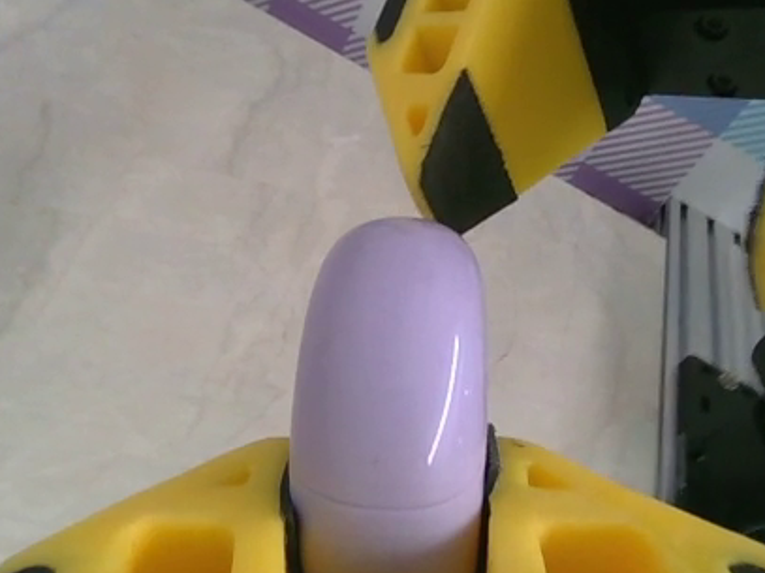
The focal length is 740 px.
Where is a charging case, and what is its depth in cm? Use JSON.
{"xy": [390, 414], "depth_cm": 6.7}
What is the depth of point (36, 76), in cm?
49.5
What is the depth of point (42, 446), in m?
0.331
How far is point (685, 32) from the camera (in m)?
0.159
